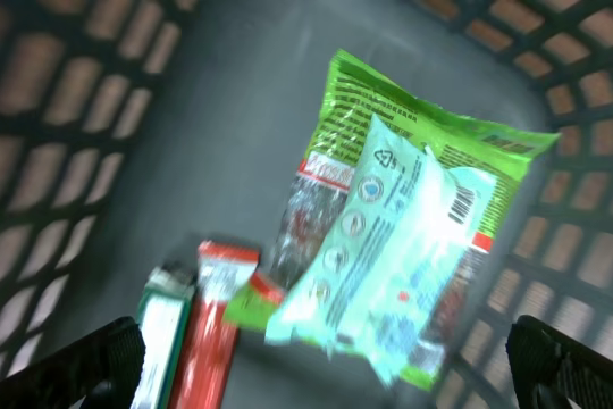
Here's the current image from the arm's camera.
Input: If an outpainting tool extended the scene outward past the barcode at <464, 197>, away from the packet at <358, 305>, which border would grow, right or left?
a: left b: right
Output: b
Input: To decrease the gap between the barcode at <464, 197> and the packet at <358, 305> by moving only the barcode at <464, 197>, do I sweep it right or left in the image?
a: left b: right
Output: a
